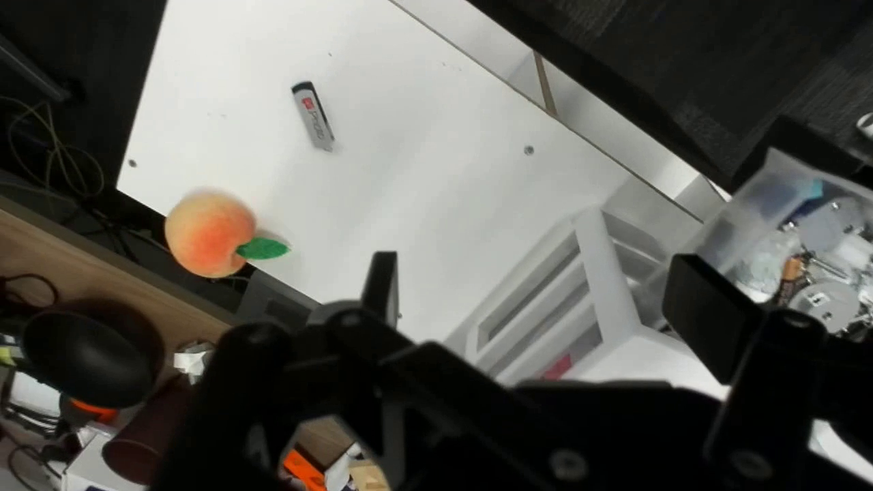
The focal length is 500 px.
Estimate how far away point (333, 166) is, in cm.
44.9
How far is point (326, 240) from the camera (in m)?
0.490
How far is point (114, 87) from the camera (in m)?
1.304
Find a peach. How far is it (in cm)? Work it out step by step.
Location: (210, 220)
Endpoints: (195, 274), (221, 193)
Span in pixels = √((221 - 195)² + (274 - 193)²) = 85 px
Real span ≈ 7.6 cm
Depth = focal length · real span / span in pixels = 500 · 7.6 / 85 = 44.7 cm
